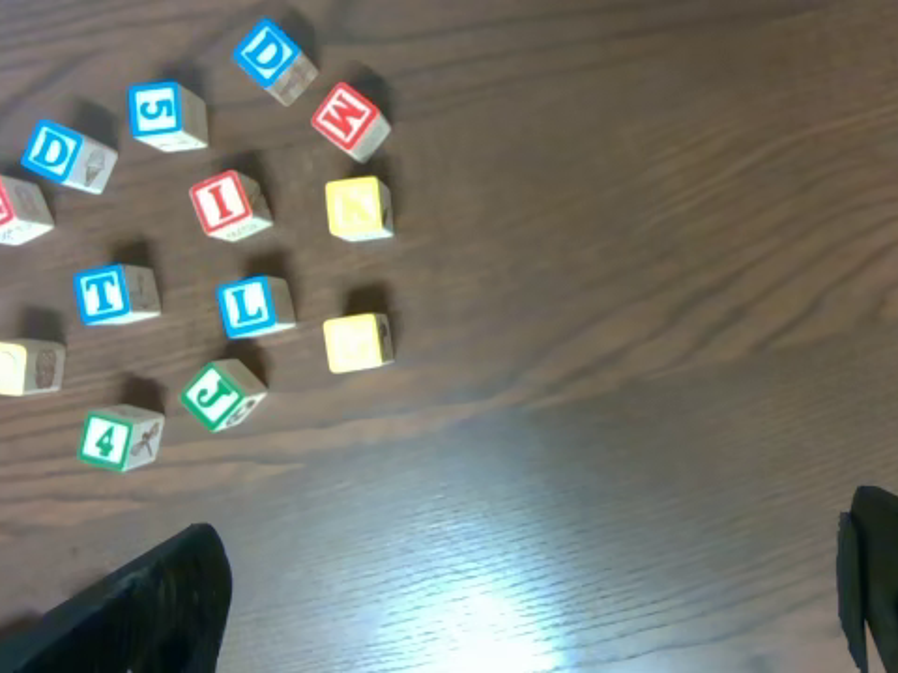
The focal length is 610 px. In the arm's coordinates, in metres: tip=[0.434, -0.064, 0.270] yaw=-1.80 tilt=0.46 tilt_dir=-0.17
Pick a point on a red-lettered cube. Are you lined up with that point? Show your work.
Red-lettered cube: pixel (229, 199)
Spot straight below the gripper: (533, 405)
Offset right in the image ≈ -0.175 m
Offset up in the image ≈ 0.119 m
Image right, in the arm's axes = (cos(yaw), sin(yaw)) = (cos(-1.80), sin(-1.80)) = (-0.227, -0.974)
Image up, in the arm's axes = (-sin(yaw), cos(yaw)) = (0.974, -0.227)
Move = offset right × image right + offset up × image up = -0.175 × (-0.227, -0.974) + 0.119 × (0.974, -0.227) = (0.156, 0.143) m
Goal = tip + move = (0.434, -0.064) + (0.156, 0.143) = (0.590, 0.079) m
Distance to move = √(0.156² + 0.143²) = 0.212 m
Lined up (within 0.02 m)? 0.212 ≥ 0.02, so no
